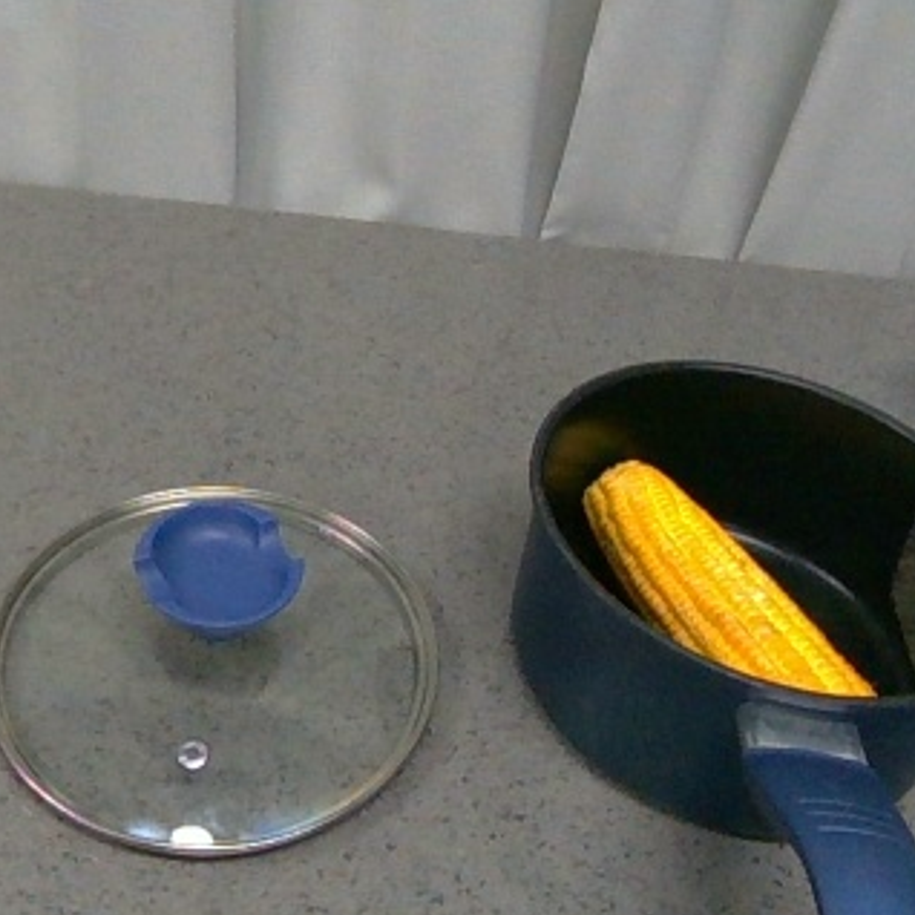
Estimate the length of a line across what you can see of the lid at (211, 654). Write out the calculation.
Real span ≈ 12.7 cm
Opposite edges: (211, 487), (211, 856)
Span in pixels = 856 - 487 = 369 px
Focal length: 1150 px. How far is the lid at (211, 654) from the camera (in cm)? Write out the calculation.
Distance from the camera = focal length * real span / span in pixels = 1150 * 12.7 / 369 = 39.6 cm
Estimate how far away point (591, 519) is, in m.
0.461
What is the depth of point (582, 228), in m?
0.723
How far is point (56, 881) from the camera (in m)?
0.360
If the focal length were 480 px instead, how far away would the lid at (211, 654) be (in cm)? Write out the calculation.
Distance from the camera = focal length * real span / span in pixels = 480 * 12.7 / 369 = 16.5 cm
